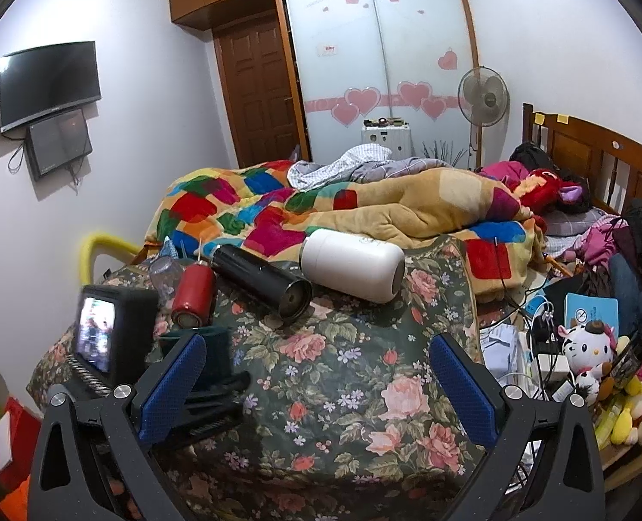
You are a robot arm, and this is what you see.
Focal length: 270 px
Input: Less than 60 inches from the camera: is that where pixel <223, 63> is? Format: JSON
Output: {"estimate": false}
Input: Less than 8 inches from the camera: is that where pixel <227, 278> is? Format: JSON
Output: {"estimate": false}
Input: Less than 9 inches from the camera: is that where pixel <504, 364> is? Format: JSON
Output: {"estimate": false}
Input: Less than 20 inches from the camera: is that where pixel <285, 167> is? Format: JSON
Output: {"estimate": false}
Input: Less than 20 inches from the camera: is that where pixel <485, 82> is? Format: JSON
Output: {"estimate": false}
